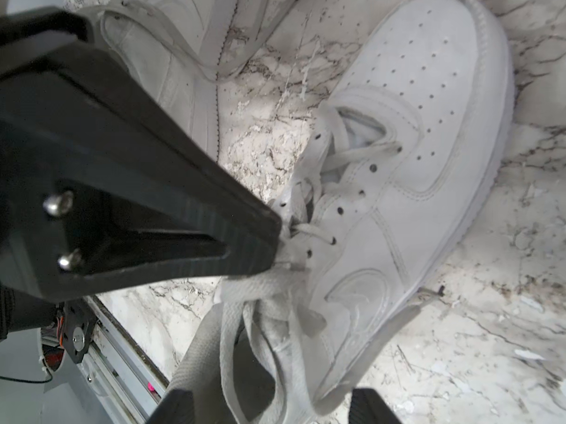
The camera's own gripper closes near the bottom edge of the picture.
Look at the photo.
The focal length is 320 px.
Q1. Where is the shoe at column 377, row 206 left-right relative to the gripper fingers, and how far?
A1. 5.5 centimeters right

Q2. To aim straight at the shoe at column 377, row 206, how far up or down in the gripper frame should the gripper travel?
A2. 2.9 centimeters up

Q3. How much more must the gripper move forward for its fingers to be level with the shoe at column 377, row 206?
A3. 8.2 centimeters

